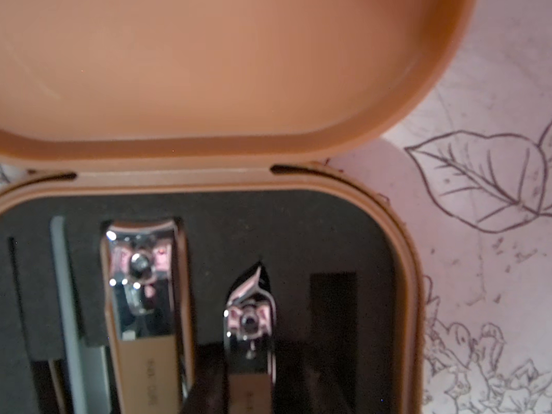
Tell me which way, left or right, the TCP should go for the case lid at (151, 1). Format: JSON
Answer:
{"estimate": "left"}
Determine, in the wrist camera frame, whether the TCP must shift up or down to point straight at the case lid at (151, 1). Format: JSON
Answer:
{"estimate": "up"}
